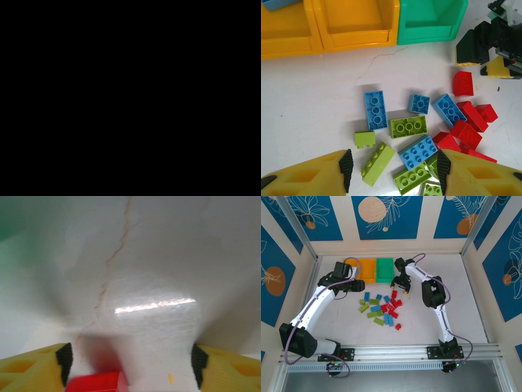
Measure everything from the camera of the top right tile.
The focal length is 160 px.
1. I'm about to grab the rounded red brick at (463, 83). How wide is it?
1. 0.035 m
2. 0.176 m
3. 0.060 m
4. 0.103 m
1.
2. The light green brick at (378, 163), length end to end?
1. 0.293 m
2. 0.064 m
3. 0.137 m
2.
